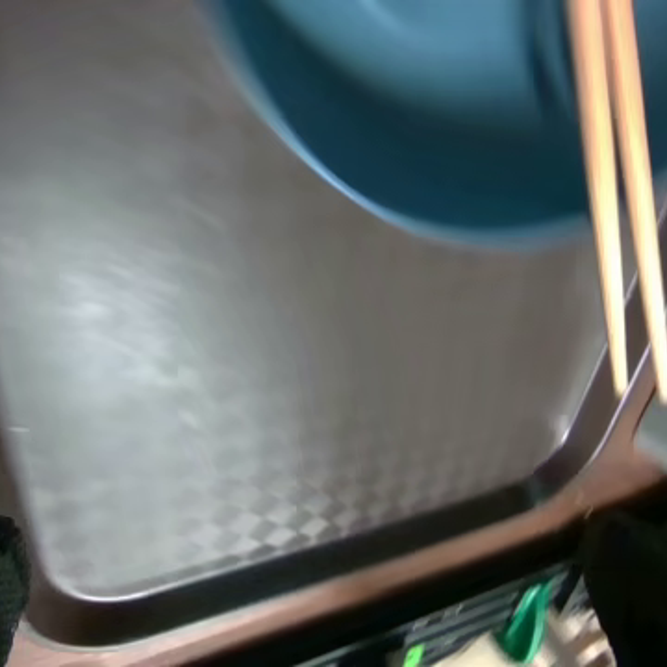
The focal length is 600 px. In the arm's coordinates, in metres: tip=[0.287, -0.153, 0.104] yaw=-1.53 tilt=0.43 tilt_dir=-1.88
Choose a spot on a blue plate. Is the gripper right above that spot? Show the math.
Blue plate: at (410, 89)
Spot straight below the gripper: (152, 252)
Offset right in the image ≈ 0.079 m
Offset up in the image ≈ 0.041 m
Image right, in the arm's axes = (cos(yaw), sin(yaw)) = (cos(-1.53), sin(-1.53)) = (0.041, -0.999)
Image up, in the arm's axes = (-sin(yaw), cos(yaw)) = (0.999, 0.041)
Move = offset right × image right + offset up × image up = 0.079 × (0.041, -0.999) + 0.041 × (0.999, 0.041) = (0.044, -0.077) m
Goal = tip + move = (0.287, -0.153) + (0.044, -0.077) = (0.331, -0.230) m
Distance to move = √(0.044² + (-0.077)²) = 0.089 m
Lined up (within 0.02 m)? 0.089 ≥ 0.02, so no
